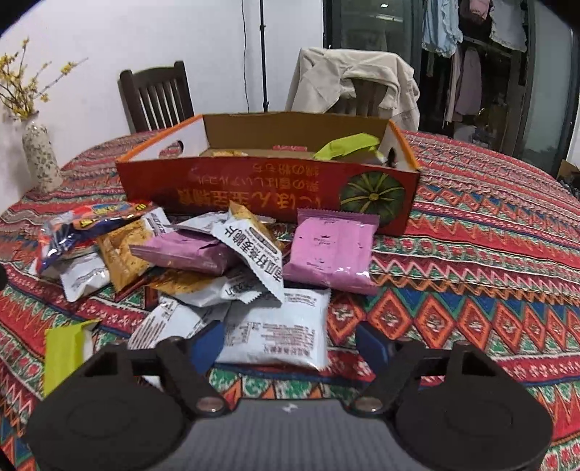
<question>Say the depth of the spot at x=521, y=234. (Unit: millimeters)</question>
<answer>~254 mm</answer>
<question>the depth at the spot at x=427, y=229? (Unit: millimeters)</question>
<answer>~255 mm</answer>
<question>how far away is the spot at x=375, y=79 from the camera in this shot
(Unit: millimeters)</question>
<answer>~881 mm</answer>
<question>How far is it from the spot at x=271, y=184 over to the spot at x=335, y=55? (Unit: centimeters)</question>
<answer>~102.9 cm</answer>
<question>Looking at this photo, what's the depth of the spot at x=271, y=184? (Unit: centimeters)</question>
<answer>~23.7 cm</answer>
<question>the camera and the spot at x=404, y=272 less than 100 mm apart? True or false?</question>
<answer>false</answer>
